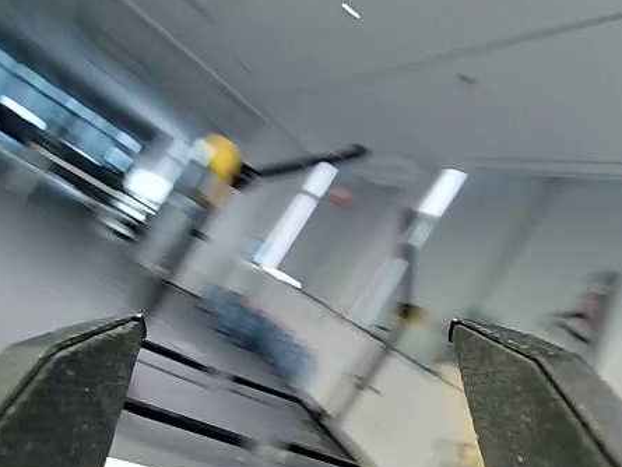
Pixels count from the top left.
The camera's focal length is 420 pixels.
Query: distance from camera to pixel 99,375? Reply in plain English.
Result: In camera coordinates, pixel 99,375 has a depth of 0.077 m.
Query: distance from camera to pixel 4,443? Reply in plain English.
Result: In camera coordinates, pixel 4,443 has a depth of 0.053 m.
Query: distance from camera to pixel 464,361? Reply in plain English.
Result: In camera coordinates, pixel 464,361 has a depth of 0.092 m.
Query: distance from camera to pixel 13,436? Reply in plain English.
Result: In camera coordinates, pixel 13,436 has a depth of 0.054 m.
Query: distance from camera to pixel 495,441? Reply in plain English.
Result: In camera coordinates, pixel 495,441 has a depth of 0.076 m.
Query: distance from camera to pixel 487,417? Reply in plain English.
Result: In camera coordinates, pixel 487,417 has a depth of 0.080 m.
